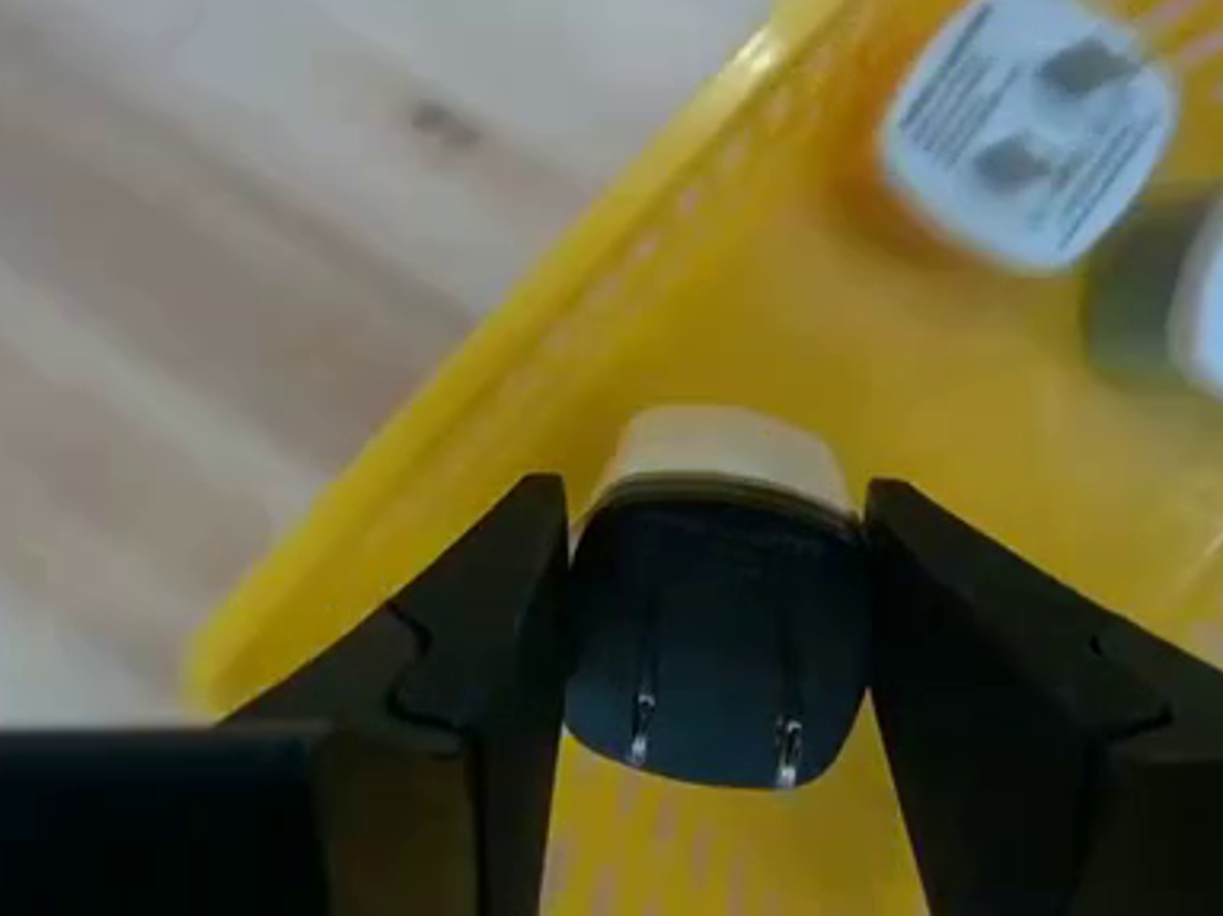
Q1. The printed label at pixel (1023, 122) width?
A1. Just about 3.0 cm.

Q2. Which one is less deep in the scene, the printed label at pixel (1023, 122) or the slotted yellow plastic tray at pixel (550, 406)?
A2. The printed label, I think.

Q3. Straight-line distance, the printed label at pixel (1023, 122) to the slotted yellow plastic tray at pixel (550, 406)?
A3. That's roughly 7.8 cm.

